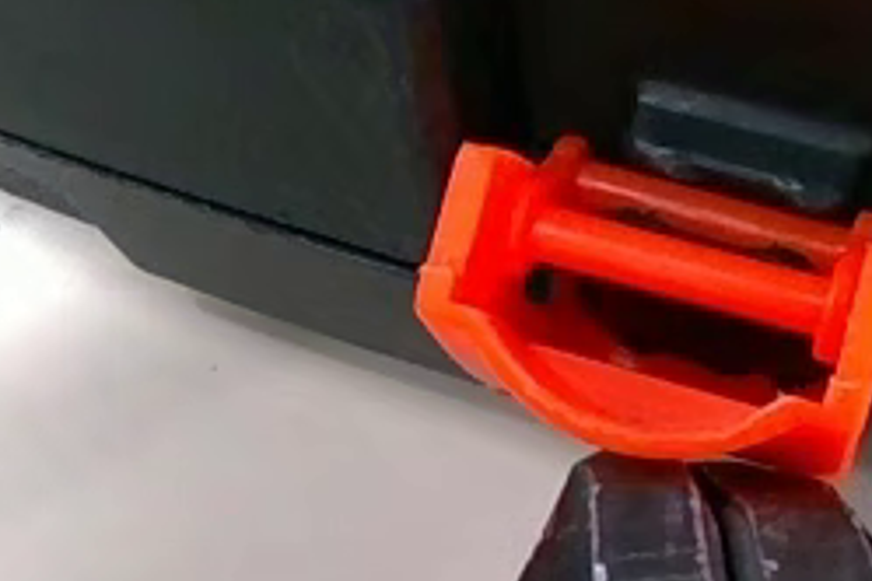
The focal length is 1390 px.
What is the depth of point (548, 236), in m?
0.084
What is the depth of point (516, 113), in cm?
9.2
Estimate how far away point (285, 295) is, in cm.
11.9
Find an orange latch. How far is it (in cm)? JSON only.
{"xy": [677, 302], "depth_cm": 8.6}
